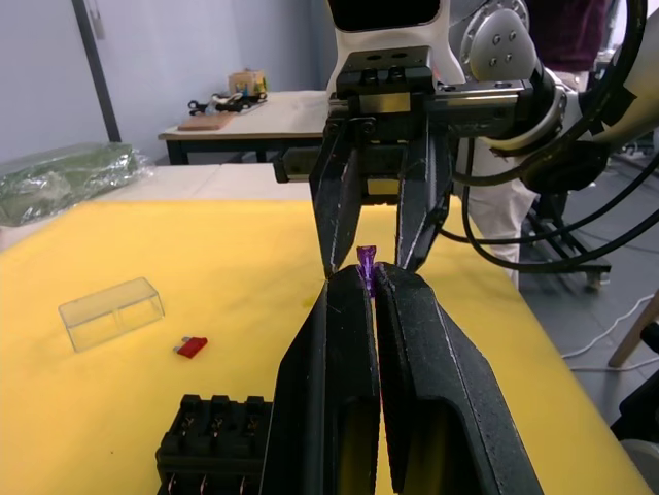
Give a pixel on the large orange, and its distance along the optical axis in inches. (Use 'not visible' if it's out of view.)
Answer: not visible
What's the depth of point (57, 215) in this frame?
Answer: around 23.5 in
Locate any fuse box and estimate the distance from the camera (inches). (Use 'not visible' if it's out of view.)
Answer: (212, 442), 7.2 in
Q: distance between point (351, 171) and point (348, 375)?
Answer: around 4.2 in
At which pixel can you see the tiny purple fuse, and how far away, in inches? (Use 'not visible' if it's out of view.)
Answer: (367, 268), 3.8 in
